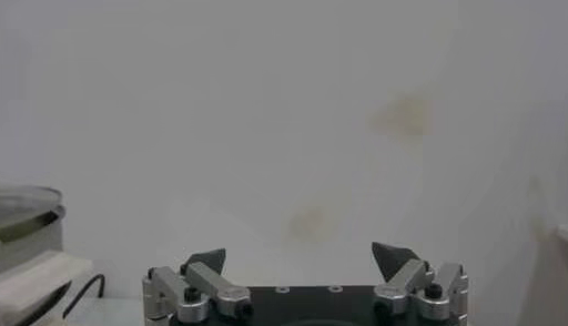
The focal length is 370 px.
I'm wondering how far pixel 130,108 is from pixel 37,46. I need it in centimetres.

17.0 centimeters

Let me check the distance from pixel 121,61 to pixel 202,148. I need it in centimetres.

17.9 centimeters

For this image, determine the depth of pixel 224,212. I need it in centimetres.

59.1 centimeters

